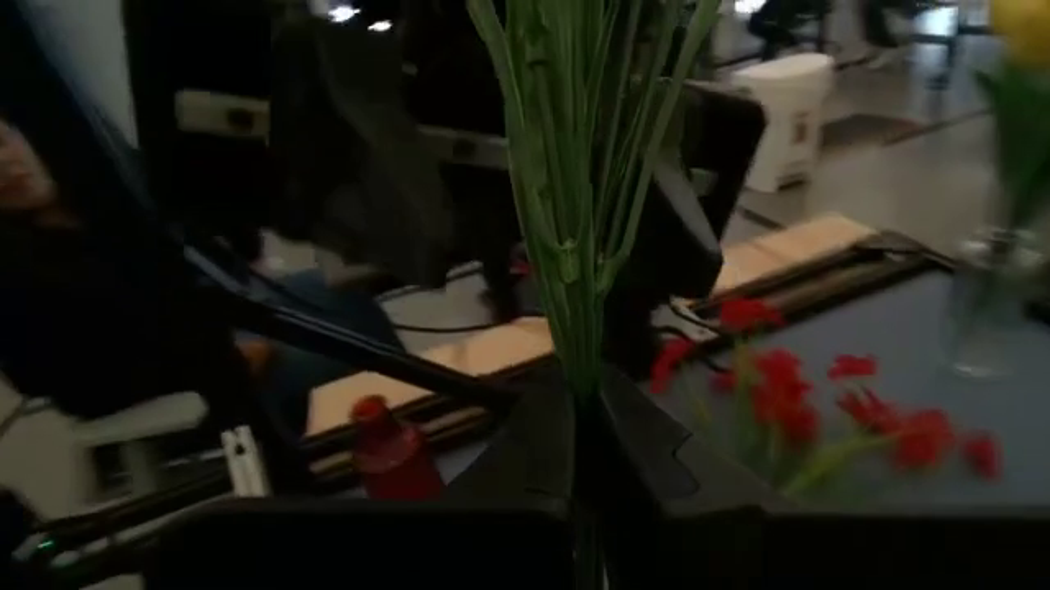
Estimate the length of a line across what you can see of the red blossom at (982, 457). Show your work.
Real size ≈ 3.7 cm
Edge pixels: (975, 434), (990, 479)
Apparent size = √((990 − 975)² + (479 − 434)²) = 47 px
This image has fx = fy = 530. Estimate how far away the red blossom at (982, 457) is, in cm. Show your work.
Distance = focal length × real size ÷ apparent size = 530 × 3.7 ÷ 47 = 41.7 cm
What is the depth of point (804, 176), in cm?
302.9
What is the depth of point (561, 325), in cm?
10.8
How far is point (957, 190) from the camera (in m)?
2.59
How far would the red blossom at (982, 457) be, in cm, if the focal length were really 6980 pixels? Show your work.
Distance = focal length × real size ÷ apparent size = 6980 × 3.7 ÷ 47 = 549.5 cm
